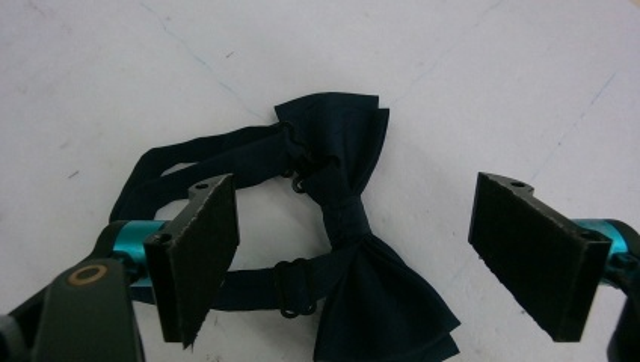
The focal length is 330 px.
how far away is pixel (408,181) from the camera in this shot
About 14.9 cm.

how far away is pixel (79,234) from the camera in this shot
About 13.4 cm.

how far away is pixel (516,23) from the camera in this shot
About 17.7 cm.

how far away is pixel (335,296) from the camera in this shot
About 12.2 cm.

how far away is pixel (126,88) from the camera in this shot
About 15.3 cm.

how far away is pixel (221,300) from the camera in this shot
About 10.6 cm.

